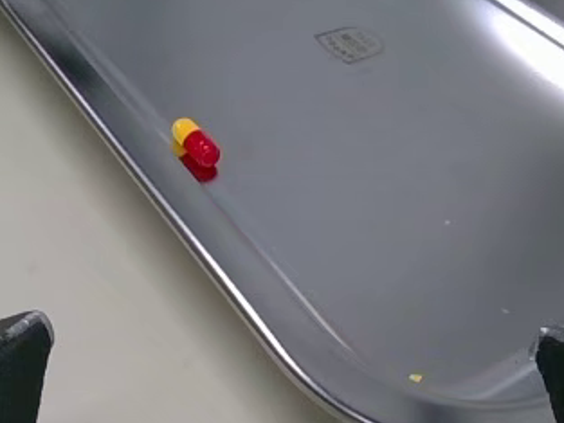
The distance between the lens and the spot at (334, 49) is 272 mm.
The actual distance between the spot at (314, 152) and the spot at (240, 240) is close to 70 mm.
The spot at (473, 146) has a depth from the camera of 235 mm.
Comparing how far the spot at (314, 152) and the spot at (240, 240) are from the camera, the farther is the spot at (314, 152).
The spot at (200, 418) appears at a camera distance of 154 mm.
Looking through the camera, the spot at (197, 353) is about 168 mm away.
